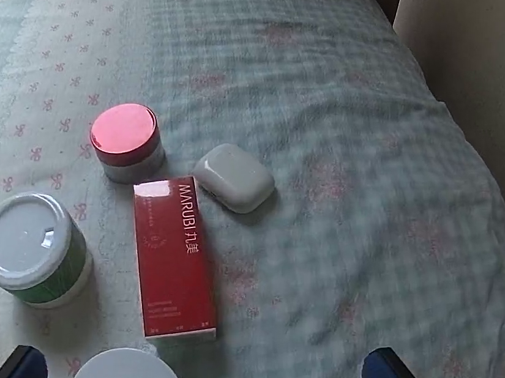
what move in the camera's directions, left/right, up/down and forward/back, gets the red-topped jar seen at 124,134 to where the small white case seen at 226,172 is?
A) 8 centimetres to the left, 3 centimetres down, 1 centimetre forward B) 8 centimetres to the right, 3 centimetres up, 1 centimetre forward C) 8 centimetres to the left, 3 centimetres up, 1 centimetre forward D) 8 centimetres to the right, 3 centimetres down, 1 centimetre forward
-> D
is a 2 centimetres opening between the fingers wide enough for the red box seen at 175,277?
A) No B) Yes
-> A
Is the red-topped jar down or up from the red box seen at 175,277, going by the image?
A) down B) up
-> B
